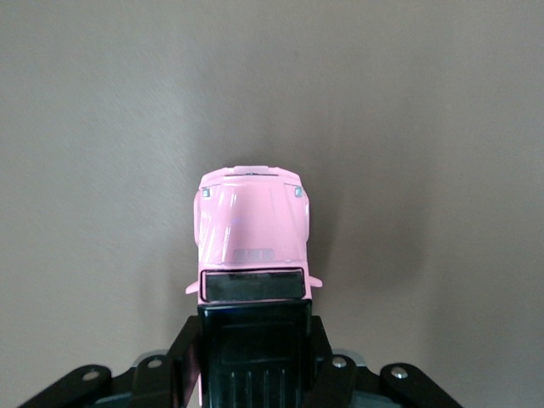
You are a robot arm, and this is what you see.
Say the depth of the point at (182, 173).
[A] 17.6 cm
[B] 47.3 cm
[C] 28.9 cm
[D] 77.5 cm
[A]
Taking depth into account, what's the distance between the point at (475, 178) and the point at (188, 314)?
[A] 32.1 cm
[B] 97.9 cm
[C] 56.0 cm
[D] 18.4 cm
[D]
What's the range from the camera to the point at (188, 314)?
[A] 39.5 cm
[B] 18.5 cm
[B]
Distance of the point at (119, 22) from the lens?
[A] 10.0 cm
[B] 3.7 cm
[C] 6.1 cm
[D] 16.6 cm
[D]
Need depth of the point at (113, 69) from the camera.
[A] 16.8 cm
[B] 30.8 cm
[C] 9.1 cm
[A]
Now find how far the point at (454, 263) is from the point at (113, 69).
[A] 21.9 cm
[B] 37.6 cm
[A]
how far is the point at (65, 82) from the point at (119, 22) in real life
[A] 4.1 cm
[B] 2.7 cm
[A]
Which lies at the greater depth: the point at (65, 82) or the point at (475, 178)?
[A] the point at (65, 82)
[B] the point at (475, 178)
[B]
